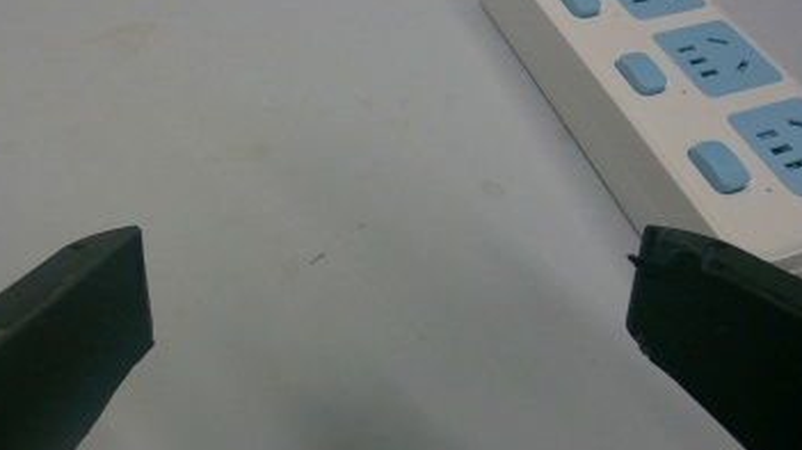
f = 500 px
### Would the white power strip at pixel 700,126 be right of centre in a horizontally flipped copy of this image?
No.

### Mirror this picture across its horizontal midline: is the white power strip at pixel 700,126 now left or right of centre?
Right.

